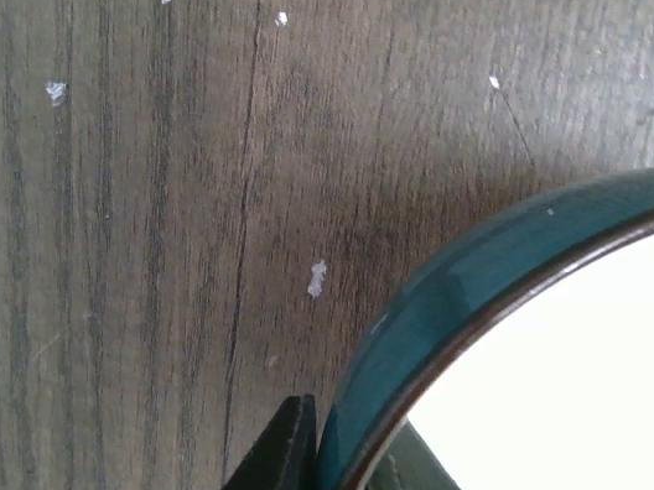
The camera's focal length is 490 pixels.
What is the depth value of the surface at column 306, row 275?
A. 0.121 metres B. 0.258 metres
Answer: A. 0.121 metres
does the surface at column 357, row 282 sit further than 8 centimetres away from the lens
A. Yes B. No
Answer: A. Yes
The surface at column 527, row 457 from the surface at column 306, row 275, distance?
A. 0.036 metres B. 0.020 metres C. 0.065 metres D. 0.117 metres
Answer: C. 0.065 metres
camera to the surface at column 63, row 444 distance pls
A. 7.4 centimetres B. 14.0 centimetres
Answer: B. 14.0 centimetres
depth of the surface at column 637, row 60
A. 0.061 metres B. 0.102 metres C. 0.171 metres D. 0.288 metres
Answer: B. 0.102 metres
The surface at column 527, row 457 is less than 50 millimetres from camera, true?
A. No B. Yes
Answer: A. No
